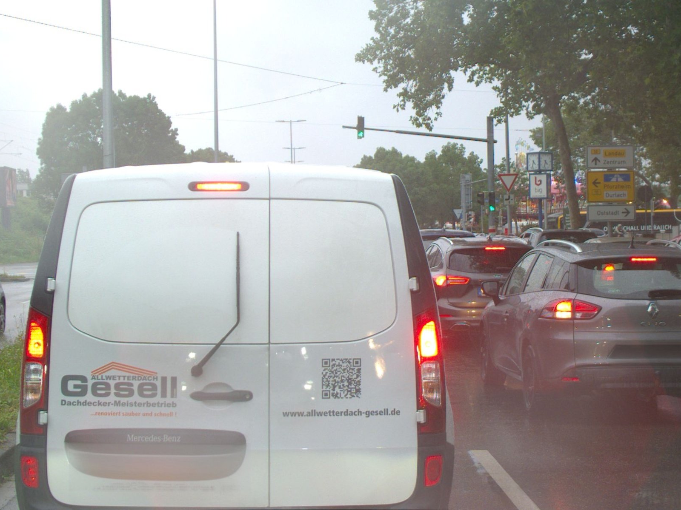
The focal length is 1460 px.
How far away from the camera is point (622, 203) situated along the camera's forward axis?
43.6 meters

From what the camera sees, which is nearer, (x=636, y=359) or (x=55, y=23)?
(x=55, y=23)

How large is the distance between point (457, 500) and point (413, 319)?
0.70 meters

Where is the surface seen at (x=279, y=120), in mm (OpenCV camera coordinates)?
(-228, -502, 5468)

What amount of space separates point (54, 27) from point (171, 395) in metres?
1.44

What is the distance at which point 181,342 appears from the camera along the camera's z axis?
5.48 m

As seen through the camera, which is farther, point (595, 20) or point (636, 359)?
point (595, 20)

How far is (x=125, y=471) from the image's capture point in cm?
545

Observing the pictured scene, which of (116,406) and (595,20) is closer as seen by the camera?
(116,406)

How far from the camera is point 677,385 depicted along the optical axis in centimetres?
1131

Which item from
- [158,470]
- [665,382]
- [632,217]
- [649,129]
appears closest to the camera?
[158,470]

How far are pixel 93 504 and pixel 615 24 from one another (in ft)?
112

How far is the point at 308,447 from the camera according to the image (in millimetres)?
5484

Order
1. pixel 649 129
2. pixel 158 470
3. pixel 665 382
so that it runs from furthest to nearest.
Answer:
pixel 649 129 → pixel 665 382 → pixel 158 470

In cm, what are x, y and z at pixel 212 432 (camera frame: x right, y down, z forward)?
(-48, 66, 545)

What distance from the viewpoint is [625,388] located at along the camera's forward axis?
11.4 metres

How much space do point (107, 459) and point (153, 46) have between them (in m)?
1.57

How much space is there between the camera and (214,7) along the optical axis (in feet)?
17.8

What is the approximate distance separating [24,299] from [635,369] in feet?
22.3

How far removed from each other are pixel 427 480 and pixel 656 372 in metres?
6.26

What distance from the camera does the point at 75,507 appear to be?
17.9ft

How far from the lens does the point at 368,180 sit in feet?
18.6

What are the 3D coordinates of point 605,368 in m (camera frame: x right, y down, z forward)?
(2.05, 0.88, 11.34)
